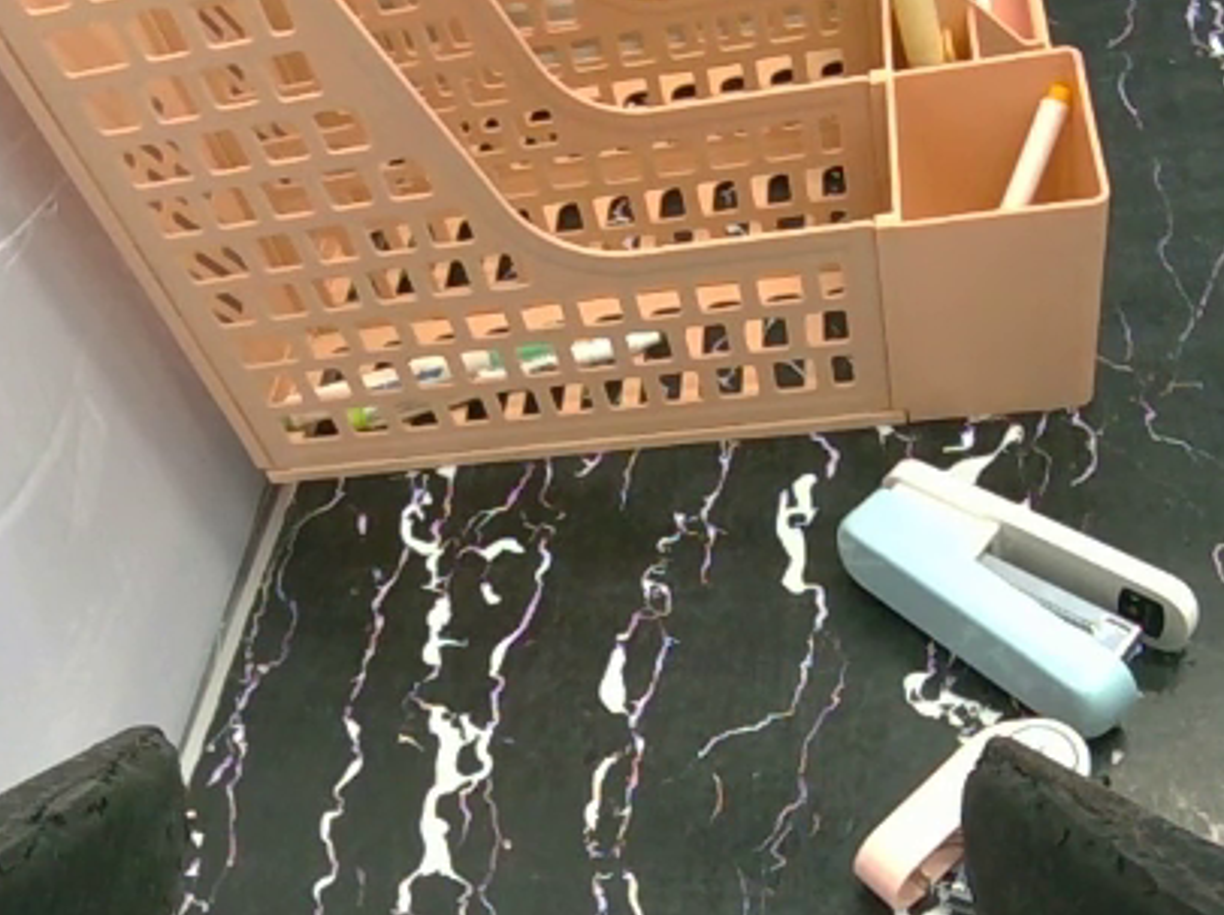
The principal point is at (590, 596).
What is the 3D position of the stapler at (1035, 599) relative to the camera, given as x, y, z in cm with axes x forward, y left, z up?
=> (38.7, -13.2, -0.1)
